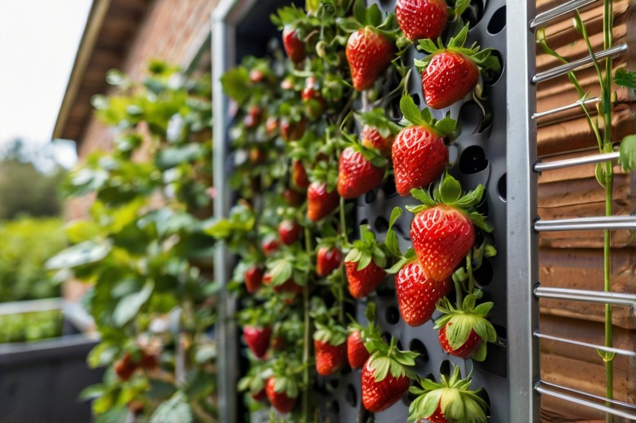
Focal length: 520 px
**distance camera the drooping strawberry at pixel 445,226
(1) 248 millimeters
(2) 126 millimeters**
(1) 248 millimeters

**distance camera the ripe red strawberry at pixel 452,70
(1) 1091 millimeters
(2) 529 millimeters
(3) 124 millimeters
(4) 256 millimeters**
(4) 256 millimeters

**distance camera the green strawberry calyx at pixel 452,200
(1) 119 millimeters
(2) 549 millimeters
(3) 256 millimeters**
(3) 256 millimeters

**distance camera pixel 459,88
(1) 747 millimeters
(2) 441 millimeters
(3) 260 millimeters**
(3) 260 millimeters

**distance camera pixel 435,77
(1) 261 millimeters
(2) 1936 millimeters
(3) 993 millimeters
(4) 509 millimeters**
(1) 261 millimeters

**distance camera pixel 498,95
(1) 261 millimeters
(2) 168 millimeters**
(1) 261 millimeters

